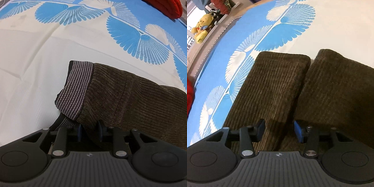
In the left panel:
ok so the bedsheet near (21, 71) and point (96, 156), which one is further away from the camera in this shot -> The bedsheet near (21, 71)
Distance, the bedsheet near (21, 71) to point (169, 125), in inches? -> 14.2 in
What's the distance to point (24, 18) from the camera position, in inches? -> 10.4 in
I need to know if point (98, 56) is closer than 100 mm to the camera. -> No
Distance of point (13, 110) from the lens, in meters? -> 0.187 m
